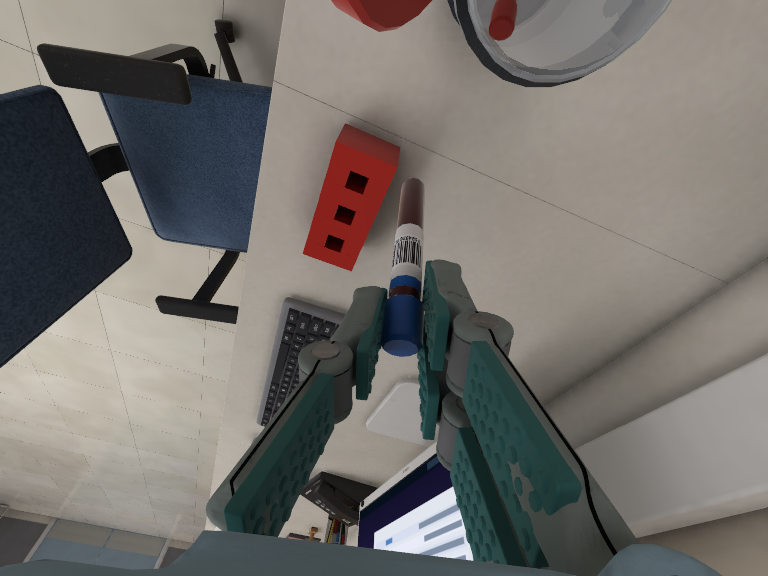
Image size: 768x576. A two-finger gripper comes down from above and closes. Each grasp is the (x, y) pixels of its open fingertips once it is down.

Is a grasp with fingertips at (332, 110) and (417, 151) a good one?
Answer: No

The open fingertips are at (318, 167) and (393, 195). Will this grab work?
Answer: Yes

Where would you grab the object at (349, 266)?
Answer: [[313, 186], [383, 214]]

